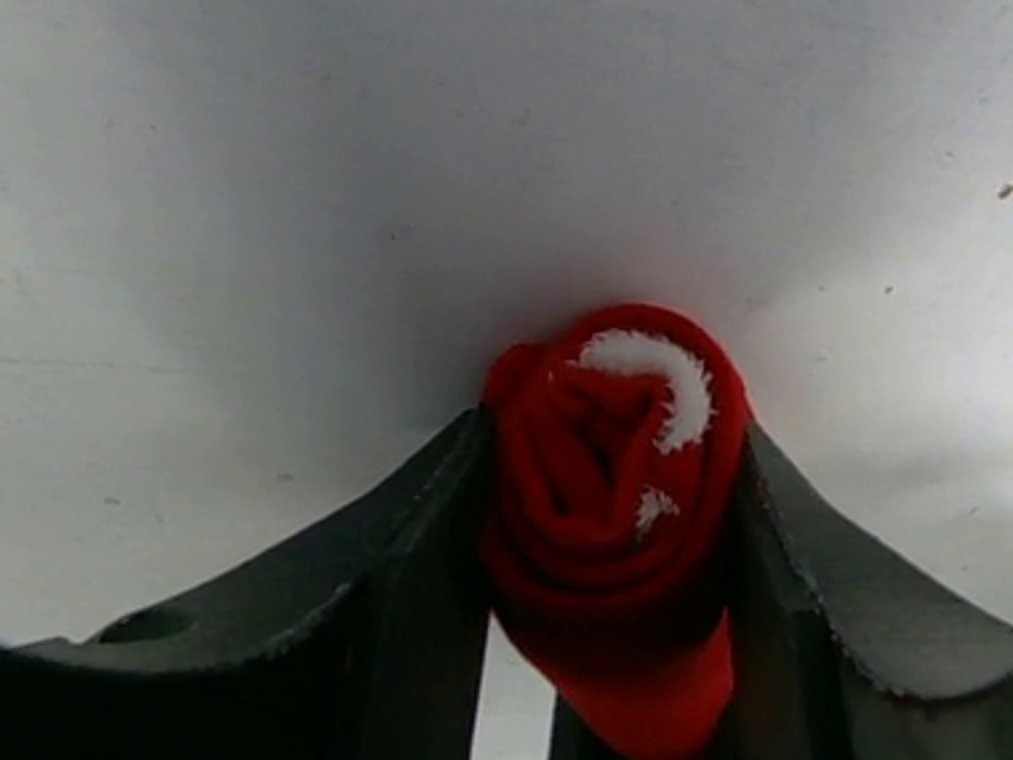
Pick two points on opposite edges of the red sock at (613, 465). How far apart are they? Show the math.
Actual span ≈ 6.2 cm
Endpoints: (595, 733), (624, 305)
Span in the image = √((624 − 595)² + (733 − 305)²) = 429 px
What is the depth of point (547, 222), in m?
0.125
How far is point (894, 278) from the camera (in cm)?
16.0
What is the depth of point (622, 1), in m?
0.104
